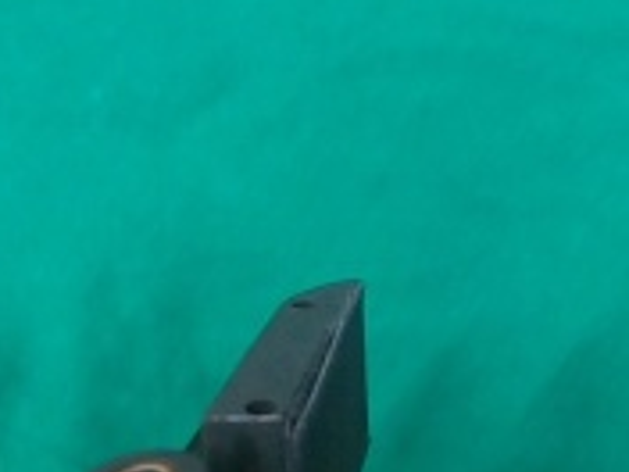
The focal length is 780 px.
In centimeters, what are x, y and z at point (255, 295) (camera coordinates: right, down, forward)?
(-1.0, 1.1, 14.3)

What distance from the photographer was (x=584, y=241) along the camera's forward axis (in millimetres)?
135

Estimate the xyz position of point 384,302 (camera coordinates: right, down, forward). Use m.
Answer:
(0.013, 0.012, 0.138)

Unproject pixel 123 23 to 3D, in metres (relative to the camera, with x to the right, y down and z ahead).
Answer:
(-0.040, -0.046, 0.184)

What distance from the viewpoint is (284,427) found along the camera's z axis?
70 mm

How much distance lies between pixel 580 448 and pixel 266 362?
0.205 feet

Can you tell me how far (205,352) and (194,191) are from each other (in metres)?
0.033

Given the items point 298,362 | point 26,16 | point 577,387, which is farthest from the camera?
point 26,16

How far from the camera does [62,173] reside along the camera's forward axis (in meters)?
0.166

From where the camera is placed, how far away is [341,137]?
15.6 cm

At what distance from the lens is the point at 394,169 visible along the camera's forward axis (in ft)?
0.493

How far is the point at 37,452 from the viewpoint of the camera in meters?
0.139

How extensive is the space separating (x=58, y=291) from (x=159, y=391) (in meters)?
0.029

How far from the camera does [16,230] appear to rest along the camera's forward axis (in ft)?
0.529

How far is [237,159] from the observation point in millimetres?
158

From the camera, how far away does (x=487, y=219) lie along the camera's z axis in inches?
5.55

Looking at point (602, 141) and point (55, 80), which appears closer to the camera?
point (602, 141)

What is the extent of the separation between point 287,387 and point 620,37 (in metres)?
0.117

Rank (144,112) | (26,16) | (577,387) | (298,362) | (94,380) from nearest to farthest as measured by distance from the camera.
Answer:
1. (298,362)
2. (577,387)
3. (94,380)
4. (144,112)
5. (26,16)

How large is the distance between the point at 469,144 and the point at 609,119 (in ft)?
0.092

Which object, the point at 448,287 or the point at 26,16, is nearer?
the point at 448,287

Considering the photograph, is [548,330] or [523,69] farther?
[523,69]
